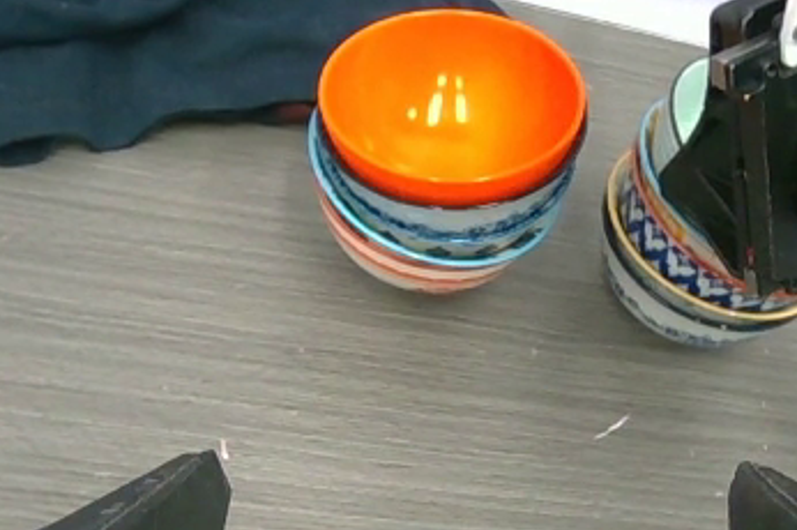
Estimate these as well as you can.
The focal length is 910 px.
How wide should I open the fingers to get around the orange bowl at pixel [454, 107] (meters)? 0.11 meters
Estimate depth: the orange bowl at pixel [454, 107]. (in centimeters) 41 centimeters
